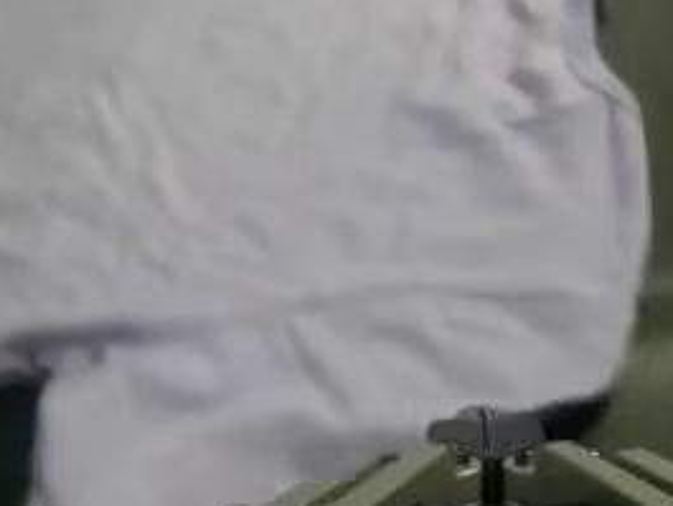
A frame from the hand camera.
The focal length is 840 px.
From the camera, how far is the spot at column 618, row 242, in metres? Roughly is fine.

About 0.33 metres

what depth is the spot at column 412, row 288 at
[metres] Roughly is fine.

About 0.33 metres

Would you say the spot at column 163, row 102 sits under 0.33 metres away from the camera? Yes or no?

No

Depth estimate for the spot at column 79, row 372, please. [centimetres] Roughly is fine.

About 34 centimetres

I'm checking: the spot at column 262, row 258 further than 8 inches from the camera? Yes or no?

Yes

